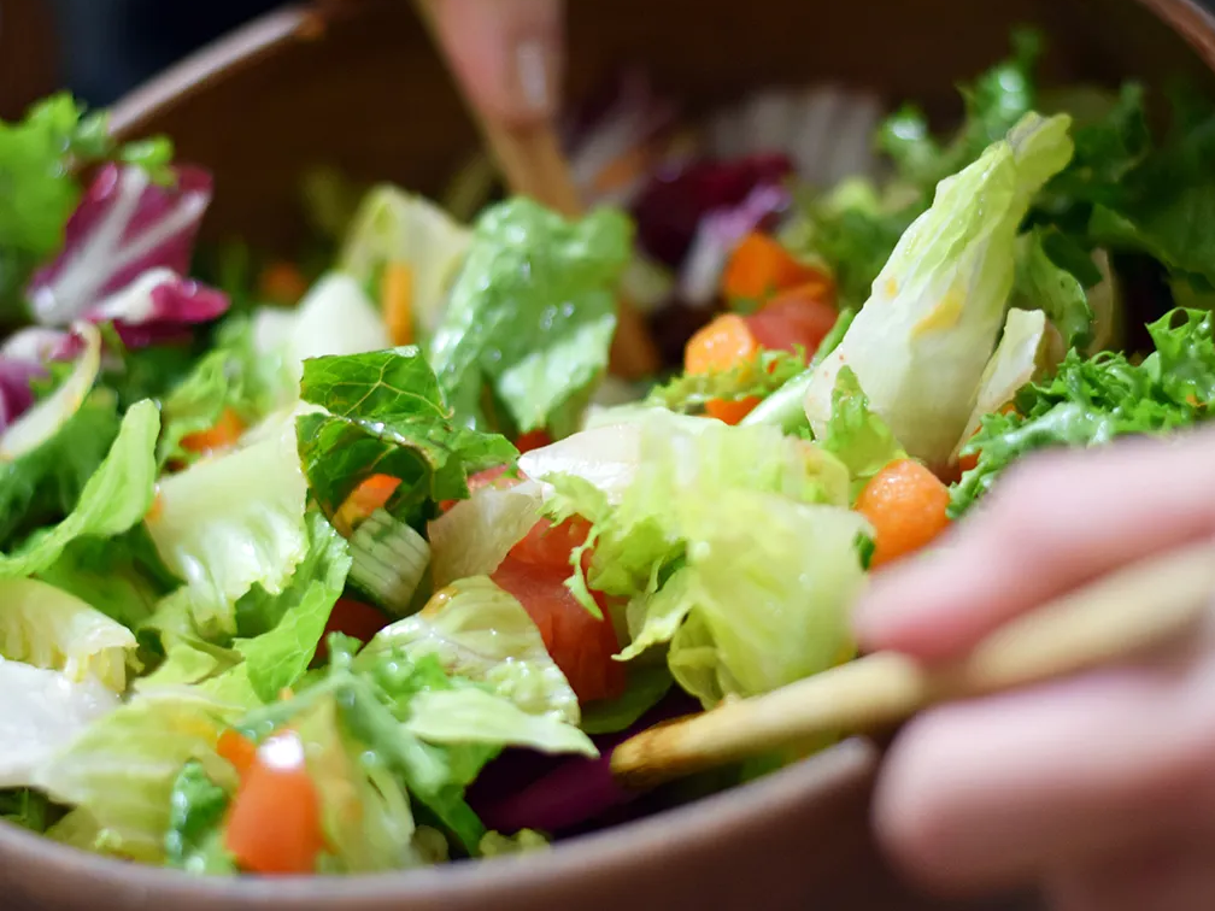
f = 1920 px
Range to the tomato slice seen at x=562, y=609? Say it as you would aloud. Forty-two centimetres
Range to the wooden serving utensil seen at x=914, y=688? Say it as you would aloud. Thirty-two centimetres
Range to the curly frisée lettuce seen at x=1107, y=401? Say it as you would aloud. Forty-one centimetres
Range to pixel x=887, y=391? Say it as you would aloud. Forty-three centimetres
Range to pixel x=1011, y=547? Say it as you would aloud. Thirty centimetres
Range to pixel x=351, y=585? Say it as you would aloud. Forty-three centimetres
Give the depth of pixel x=995, y=751 relative to the camera. Say it as you would aloud. Twenty-nine centimetres
